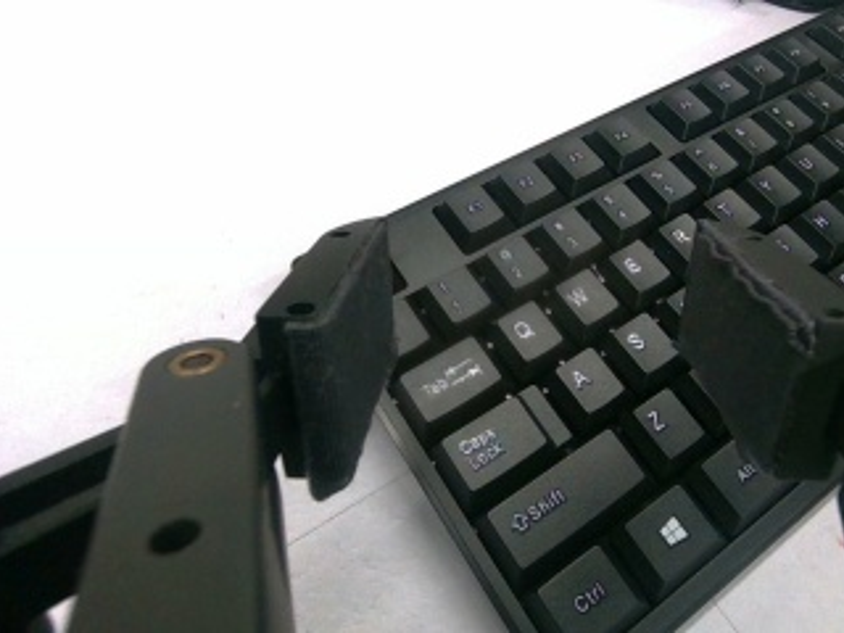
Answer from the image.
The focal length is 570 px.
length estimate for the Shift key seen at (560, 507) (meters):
0.038
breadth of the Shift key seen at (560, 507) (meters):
0.015
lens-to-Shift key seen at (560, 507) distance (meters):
0.127
